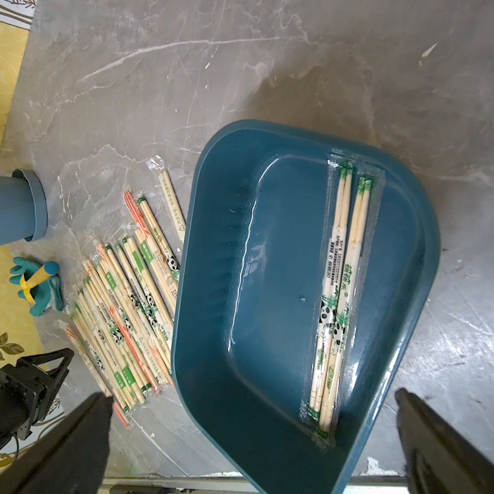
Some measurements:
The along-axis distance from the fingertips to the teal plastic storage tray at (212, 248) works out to 6.2 inches.
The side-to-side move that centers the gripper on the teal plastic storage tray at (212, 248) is 1.1 inches left.
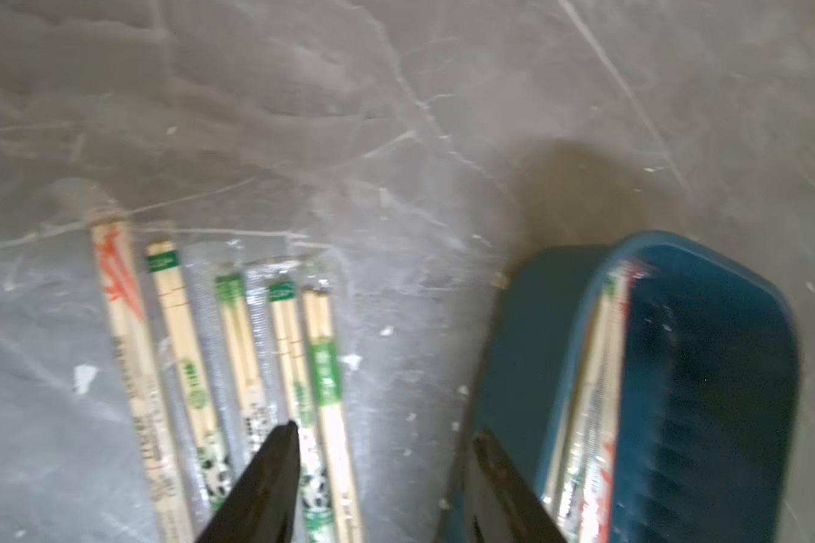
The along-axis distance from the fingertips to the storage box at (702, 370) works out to 4.6 inches.
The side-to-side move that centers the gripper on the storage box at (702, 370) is 7.8 inches right.
